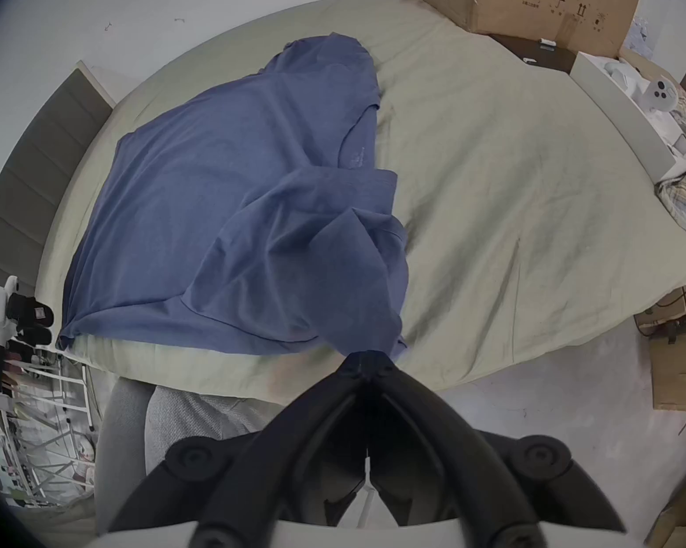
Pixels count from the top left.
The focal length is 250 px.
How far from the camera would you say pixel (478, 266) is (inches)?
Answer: Around 7.3 in.
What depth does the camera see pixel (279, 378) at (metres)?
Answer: Depth: 0.194 m.
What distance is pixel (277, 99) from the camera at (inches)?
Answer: 11.5 in, roughly.
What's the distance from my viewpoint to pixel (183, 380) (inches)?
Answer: Around 8.4 in.
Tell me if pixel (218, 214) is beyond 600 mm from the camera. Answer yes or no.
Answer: no
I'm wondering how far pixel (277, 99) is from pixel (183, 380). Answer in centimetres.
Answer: Somewhere around 37.4 cm.
